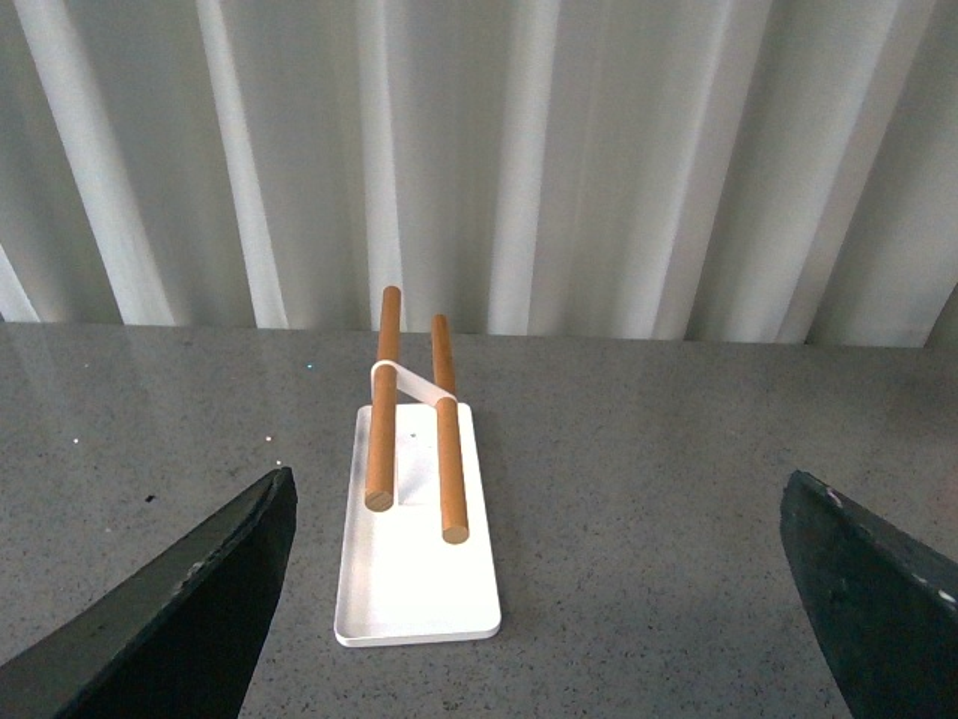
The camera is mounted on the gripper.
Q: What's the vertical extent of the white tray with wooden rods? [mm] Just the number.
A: 143
